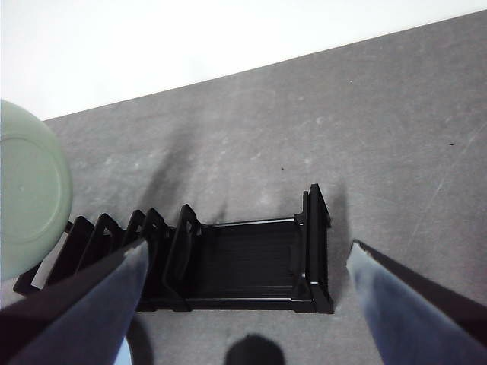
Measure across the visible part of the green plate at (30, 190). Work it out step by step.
Actual size ≈ 15.8 cm
Opposite edges: (36, 117), (36, 265)
Apparent size = 265 − 117 = 148 px
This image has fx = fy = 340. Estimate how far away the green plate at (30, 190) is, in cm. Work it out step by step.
Depth = focal length × actual size ÷ apparent size = 340 × 15.8 ÷ 148 = 36.3 cm
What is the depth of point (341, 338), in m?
0.353
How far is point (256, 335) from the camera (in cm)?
38.3
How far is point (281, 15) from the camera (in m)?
0.636
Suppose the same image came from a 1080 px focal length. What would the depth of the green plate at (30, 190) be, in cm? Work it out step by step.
Depth = focal length × actual size ÷ apparent size = 1080 × 15.8 ÷ 148 = 115.3 cm
